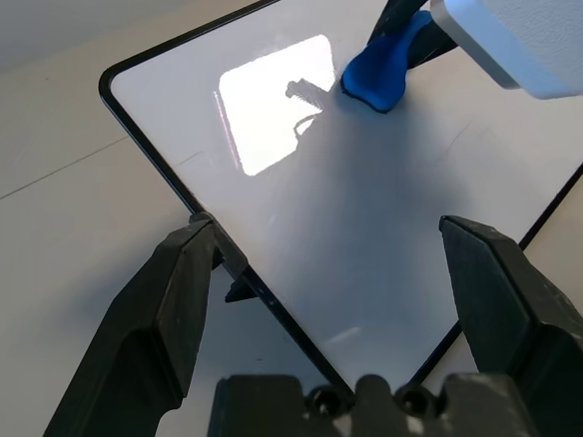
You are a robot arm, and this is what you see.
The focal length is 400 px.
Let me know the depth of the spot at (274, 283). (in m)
Approximately 0.178 m.
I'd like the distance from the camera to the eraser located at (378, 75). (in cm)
Approximately 21.8 cm.
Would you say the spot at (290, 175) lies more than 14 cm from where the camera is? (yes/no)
Yes.
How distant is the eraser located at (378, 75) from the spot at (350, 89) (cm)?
Approximately 1.9 cm.
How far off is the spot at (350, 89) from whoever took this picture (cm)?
Approximately 21.4 cm.
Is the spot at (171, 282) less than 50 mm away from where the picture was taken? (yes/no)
No.
